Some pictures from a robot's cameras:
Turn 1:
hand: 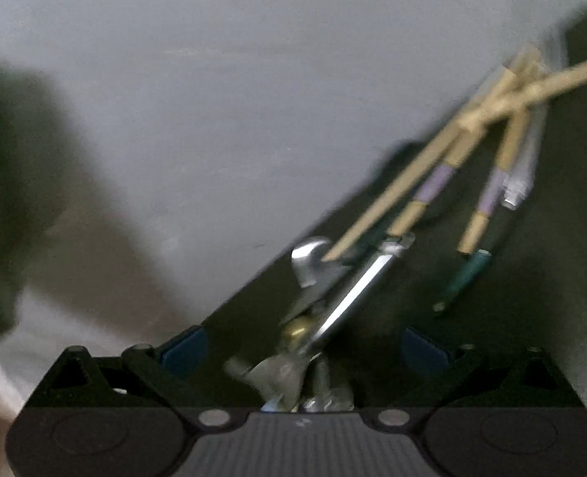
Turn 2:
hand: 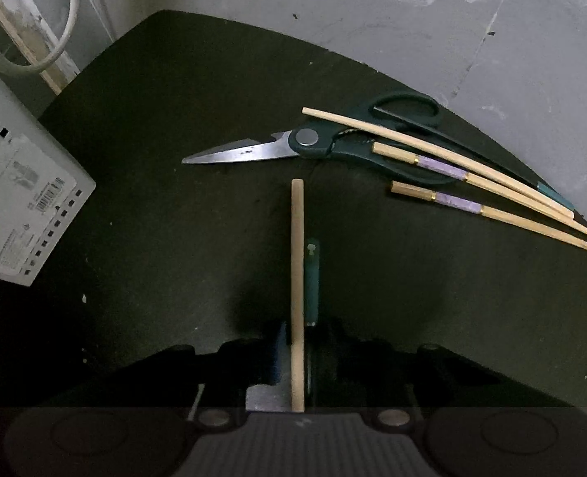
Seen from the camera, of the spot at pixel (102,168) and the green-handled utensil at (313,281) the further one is the spot at pixel (102,168).
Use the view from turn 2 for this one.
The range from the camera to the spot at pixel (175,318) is 17 cm.
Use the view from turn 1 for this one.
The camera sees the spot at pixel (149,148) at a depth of 21 cm.
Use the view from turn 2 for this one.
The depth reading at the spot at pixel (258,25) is 25 cm.
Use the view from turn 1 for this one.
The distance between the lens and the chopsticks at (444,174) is 19 cm.
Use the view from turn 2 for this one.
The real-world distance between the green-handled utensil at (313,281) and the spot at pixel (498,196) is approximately 15 cm.
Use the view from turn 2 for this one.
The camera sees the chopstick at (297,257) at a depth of 17 cm.
